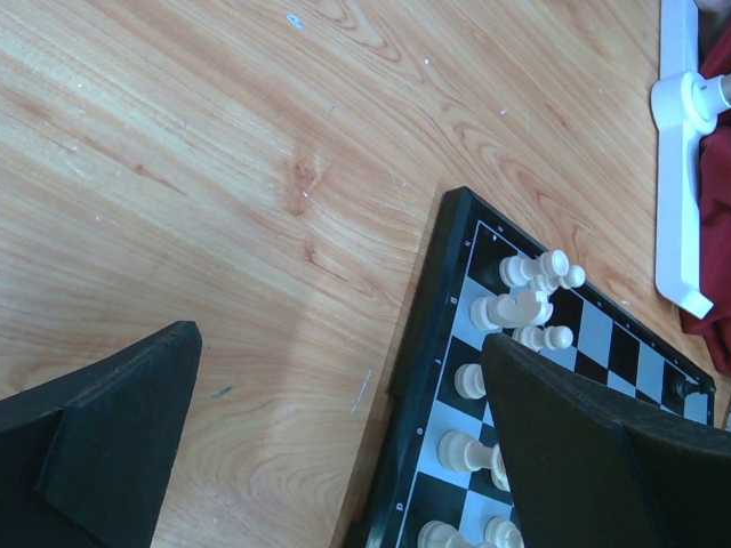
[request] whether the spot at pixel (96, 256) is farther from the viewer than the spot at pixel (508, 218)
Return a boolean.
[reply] False
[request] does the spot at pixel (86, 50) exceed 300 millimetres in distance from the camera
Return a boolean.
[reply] False
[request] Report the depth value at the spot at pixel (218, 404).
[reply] 183 millimetres
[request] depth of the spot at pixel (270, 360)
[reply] 198 millimetres
